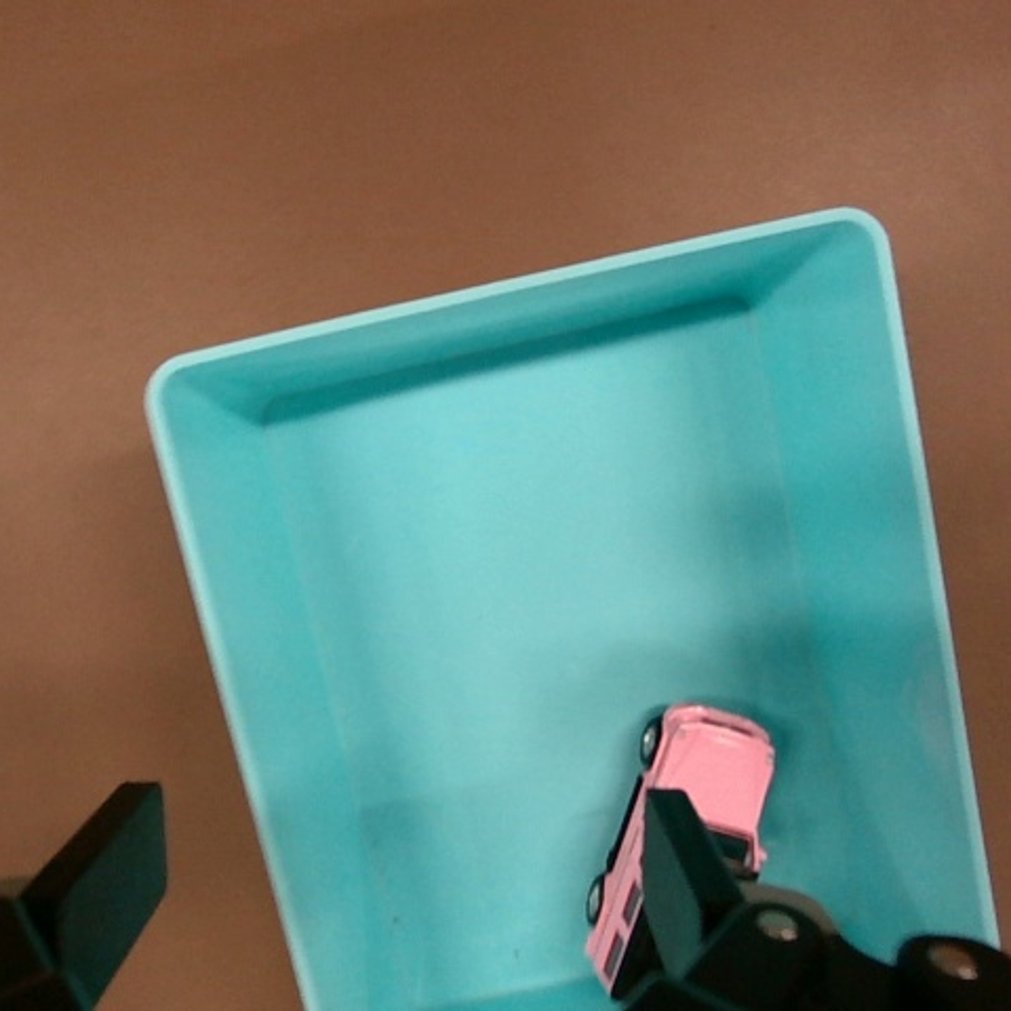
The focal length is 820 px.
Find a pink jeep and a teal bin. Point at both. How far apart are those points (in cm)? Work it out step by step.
Pink jeep: pixel (706, 752), depth ≈ 34.0 cm
Teal bin: pixel (496, 521), depth ≈ 35.9 cm
Gap across the image ≈ 13.0 cm
Depth gap = 35.9 - 34.0 = 1.9 cm
Total distance = √(gap across the image² + depth gap²) = √(13.0² + 1.9²) = 13.1 cm
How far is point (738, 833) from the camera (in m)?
0.335
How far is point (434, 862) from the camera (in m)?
0.372
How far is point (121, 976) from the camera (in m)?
0.382
